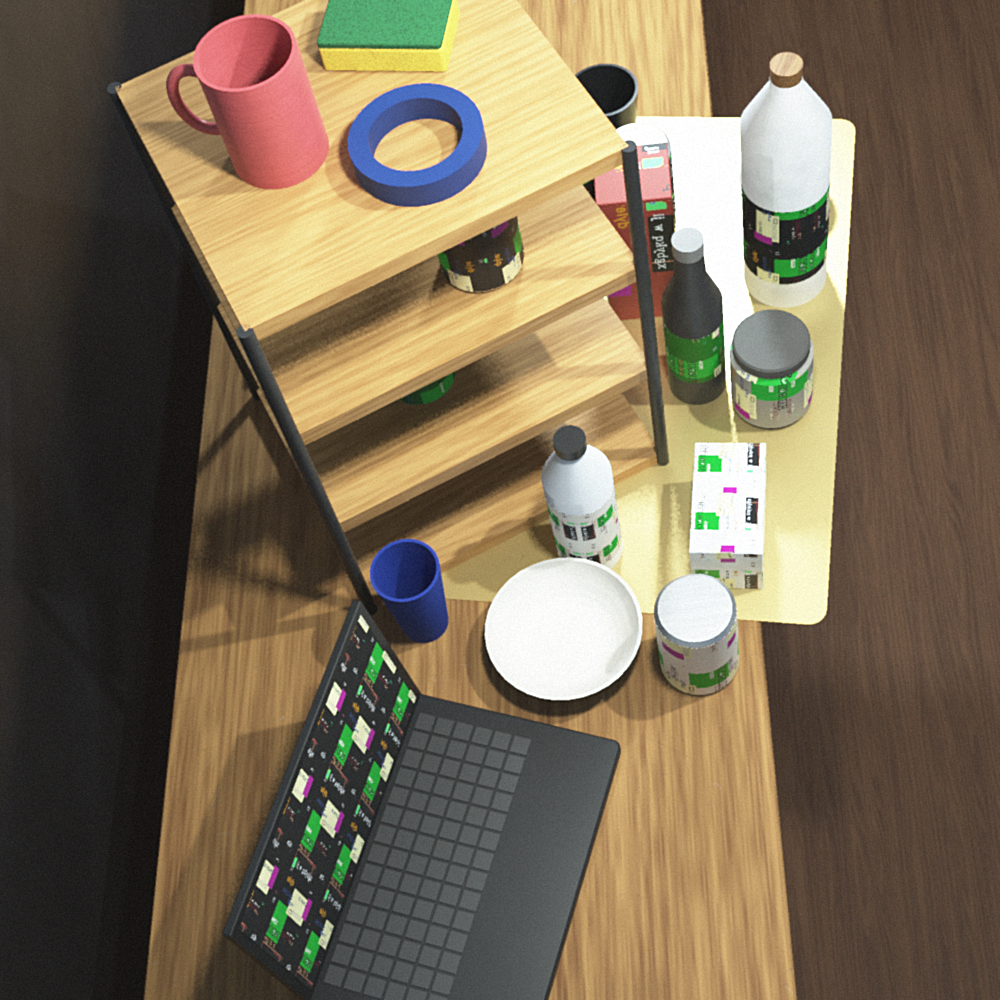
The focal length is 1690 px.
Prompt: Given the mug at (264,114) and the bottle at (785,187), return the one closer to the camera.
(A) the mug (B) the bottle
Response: A

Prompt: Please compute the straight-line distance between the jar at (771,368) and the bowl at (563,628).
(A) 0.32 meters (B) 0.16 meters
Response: A

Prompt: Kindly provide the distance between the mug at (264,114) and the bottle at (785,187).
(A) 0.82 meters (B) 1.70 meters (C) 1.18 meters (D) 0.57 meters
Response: D

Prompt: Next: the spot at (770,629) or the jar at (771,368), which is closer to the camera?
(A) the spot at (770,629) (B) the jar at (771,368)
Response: B

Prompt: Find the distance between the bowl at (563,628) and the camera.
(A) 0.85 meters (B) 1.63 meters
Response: B

